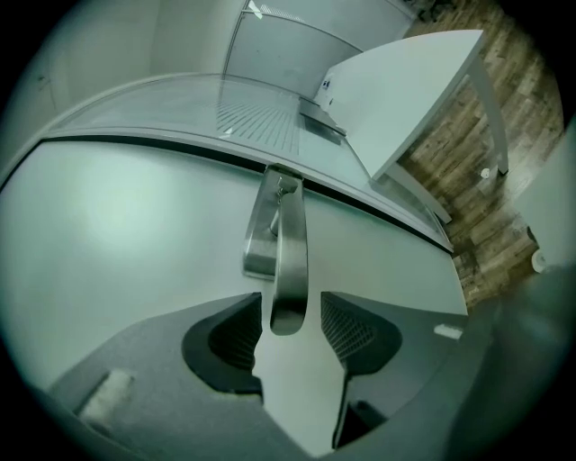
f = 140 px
nearer item, the surface at column 320, row 123 vs the surface at column 400, row 189 ... The surface at column 400, row 189
the surface at column 362, row 186 distance from lens ... 29.4 centimetres
the surface at column 360, row 111 distance to camera ... 44.1 centimetres
the surface at column 187, row 221 vs the surface at column 216, row 184 nearer ... The surface at column 187, row 221
real distance the surface at column 216, row 184 to the surface at column 400, row 189 ... 55.6 centimetres
the surface at column 217, row 142 z-depth ... 20.1 centimetres
Euclidean distance the surface at column 362, row 186 to the surface at column 187, row 221 ... 34.7 centimetres
